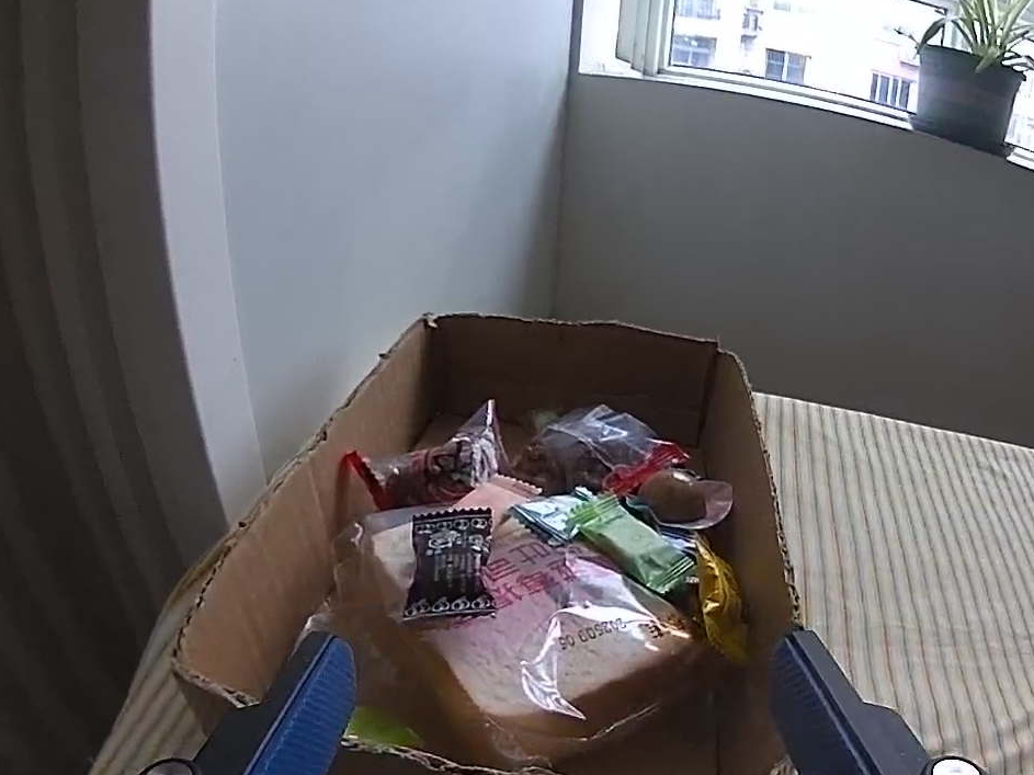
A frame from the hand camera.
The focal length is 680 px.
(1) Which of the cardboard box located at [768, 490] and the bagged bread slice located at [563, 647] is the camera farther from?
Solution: The cardboard box
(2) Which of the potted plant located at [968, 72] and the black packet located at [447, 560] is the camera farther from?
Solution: The potted plant
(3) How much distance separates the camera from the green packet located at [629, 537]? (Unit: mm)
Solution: 235 mm
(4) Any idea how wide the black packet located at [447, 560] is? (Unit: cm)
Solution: 2.3 cm
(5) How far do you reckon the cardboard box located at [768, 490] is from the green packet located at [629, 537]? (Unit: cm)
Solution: 5.3 cm
